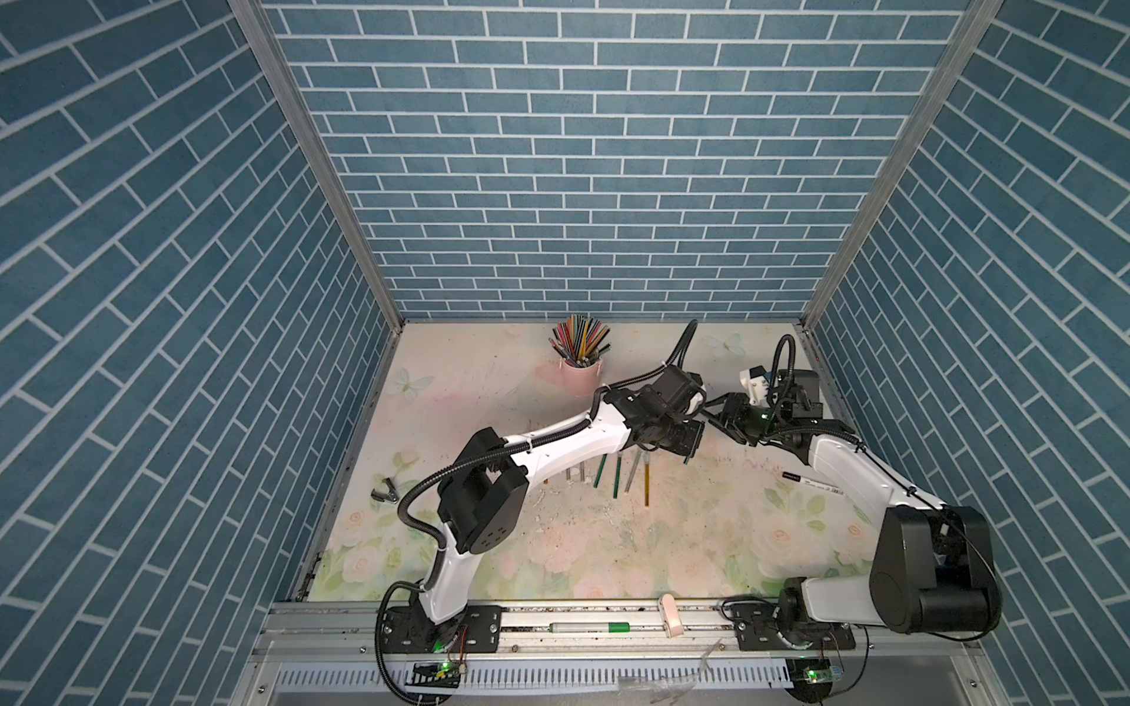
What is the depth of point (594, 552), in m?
0.84
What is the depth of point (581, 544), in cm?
85.2
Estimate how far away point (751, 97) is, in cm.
82.3
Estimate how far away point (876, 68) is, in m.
0.79
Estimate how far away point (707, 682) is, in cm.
71.3
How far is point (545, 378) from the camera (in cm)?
110.8
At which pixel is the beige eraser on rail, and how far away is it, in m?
(675, 627), 0.737 m
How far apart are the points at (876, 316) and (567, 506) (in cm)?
81.6
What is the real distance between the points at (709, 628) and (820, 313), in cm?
89.0
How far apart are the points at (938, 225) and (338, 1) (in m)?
1.13
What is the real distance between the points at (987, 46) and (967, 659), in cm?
103.5
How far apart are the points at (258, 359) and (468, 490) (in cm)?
50.2
